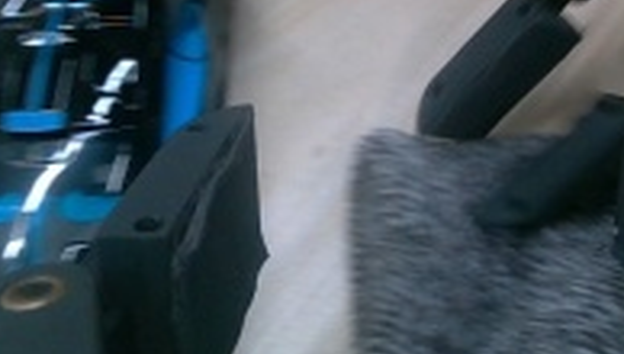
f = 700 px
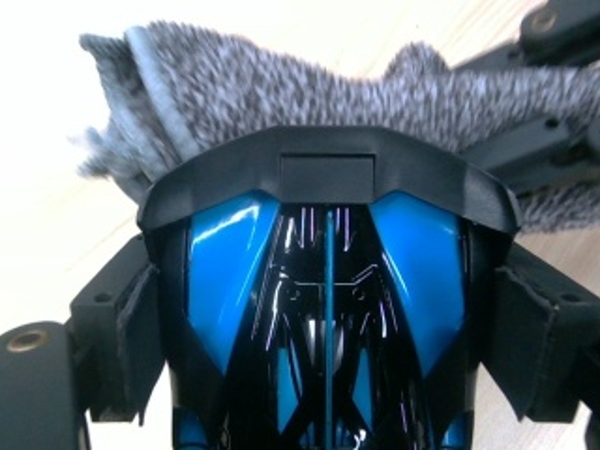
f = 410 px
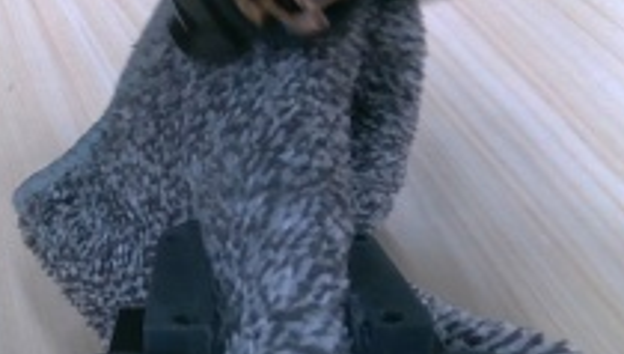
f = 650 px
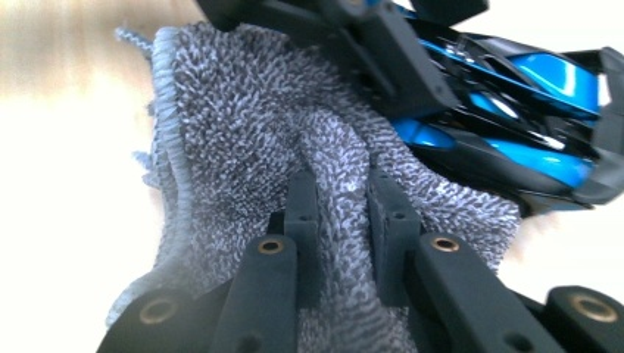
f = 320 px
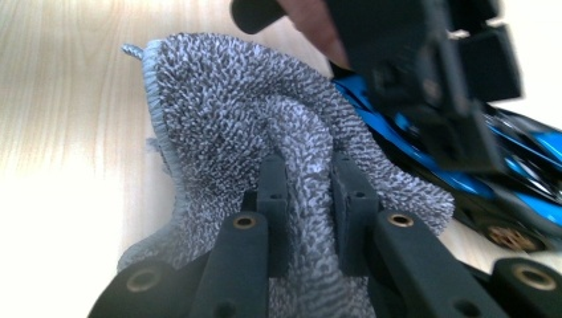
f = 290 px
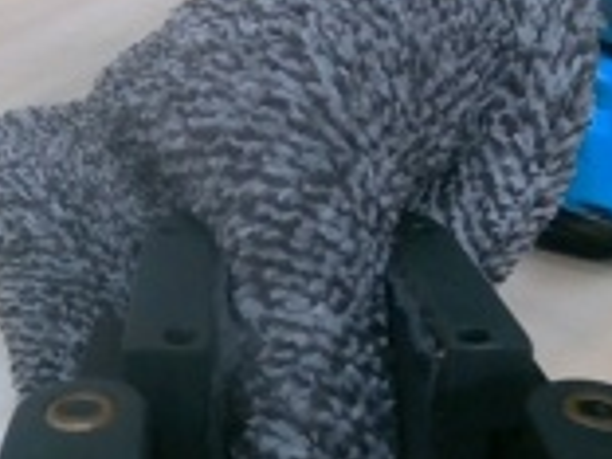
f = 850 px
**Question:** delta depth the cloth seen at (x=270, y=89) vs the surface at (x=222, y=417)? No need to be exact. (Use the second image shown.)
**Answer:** 1 inch

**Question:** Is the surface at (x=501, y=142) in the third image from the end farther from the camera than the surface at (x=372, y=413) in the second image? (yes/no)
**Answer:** yes

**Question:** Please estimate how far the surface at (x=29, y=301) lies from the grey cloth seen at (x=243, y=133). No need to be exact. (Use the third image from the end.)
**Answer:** 4 inches

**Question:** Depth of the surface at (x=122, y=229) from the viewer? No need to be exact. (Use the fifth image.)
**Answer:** 6 inches

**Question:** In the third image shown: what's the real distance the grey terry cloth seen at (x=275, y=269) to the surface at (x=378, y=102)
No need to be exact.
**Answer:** 2 inches

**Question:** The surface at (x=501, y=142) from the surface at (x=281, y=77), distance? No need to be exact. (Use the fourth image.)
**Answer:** 3 inches

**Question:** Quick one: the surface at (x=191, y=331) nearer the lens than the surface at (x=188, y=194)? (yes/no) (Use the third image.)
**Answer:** yes

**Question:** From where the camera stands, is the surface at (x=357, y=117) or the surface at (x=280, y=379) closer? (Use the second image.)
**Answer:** the surface at (x=280, y=379)

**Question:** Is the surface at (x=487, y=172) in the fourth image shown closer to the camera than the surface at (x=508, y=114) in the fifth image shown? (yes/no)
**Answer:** yes

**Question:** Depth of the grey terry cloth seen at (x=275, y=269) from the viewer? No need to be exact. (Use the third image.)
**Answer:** 3 inches

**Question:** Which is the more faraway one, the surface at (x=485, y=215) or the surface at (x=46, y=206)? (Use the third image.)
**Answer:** the surface at (x=485, y=215)

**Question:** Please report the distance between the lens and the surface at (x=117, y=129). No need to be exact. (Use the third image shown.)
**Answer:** 5 inches

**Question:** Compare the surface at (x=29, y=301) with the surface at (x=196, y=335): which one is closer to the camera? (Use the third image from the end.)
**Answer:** the surface at (x=196, y=335)

